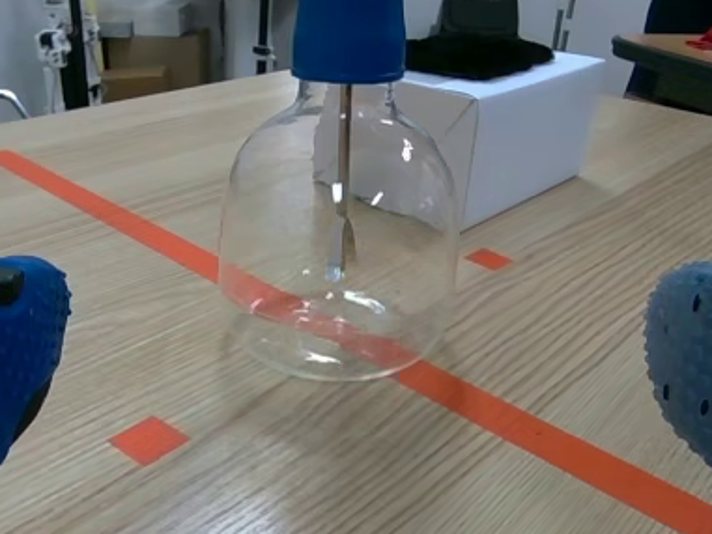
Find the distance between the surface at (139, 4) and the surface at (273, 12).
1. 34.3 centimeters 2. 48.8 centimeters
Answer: 2.
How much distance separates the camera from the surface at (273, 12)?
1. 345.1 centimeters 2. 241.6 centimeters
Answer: 2.
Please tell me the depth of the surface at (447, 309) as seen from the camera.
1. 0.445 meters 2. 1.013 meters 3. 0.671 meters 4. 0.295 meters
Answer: 4.
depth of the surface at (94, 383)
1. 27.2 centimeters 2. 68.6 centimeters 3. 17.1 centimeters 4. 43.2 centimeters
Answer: 1.
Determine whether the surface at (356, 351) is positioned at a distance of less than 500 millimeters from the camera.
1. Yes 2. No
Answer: 1.
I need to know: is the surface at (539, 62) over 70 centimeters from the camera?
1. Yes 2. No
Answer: 2.
